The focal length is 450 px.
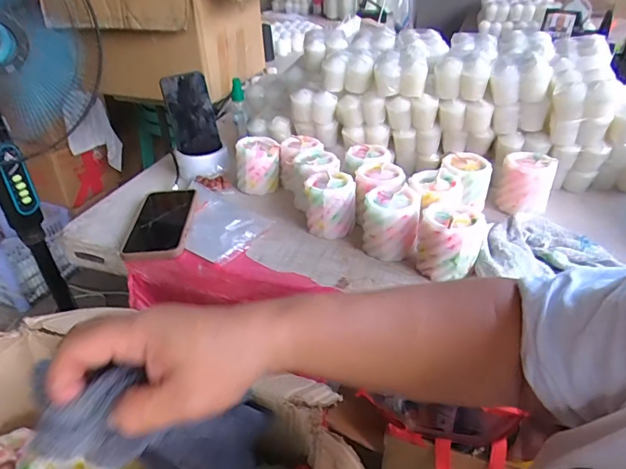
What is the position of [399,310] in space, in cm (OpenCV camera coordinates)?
(5.6, 4.9, 29.4)

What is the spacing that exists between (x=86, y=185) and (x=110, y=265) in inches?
50.29

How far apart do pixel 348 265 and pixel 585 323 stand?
32.3cm

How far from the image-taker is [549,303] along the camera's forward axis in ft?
0.945

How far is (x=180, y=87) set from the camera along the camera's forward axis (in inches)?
28.70

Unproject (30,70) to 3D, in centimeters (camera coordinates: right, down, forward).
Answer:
(-88.9, -51.7, 143.2)

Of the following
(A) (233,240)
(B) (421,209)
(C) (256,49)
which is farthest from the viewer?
(C) (256,49)

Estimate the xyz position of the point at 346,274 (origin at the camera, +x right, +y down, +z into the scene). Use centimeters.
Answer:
(4.1, 4.9, 55.6)

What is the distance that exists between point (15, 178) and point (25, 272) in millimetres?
786

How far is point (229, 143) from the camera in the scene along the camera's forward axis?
1009 millimetres

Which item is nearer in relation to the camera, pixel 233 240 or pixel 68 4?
pixel 233 240

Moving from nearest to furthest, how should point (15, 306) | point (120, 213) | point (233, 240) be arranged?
1. point (233, 240)
2. point (120, 213)
3. point (15, 306)

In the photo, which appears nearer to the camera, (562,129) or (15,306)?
(562,129)

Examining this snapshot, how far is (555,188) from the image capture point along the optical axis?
72.2 centimetres

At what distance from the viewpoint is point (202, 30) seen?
102.2cm

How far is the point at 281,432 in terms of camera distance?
0.406 metres

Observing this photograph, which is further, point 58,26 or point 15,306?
point 15,306

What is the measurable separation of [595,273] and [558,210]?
46.6 cm

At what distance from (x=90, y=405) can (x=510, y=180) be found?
572 mm

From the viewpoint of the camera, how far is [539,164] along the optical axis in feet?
2.060

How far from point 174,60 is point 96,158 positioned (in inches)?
32.43

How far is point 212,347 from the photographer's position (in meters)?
0.248

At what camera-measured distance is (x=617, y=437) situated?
214 mm
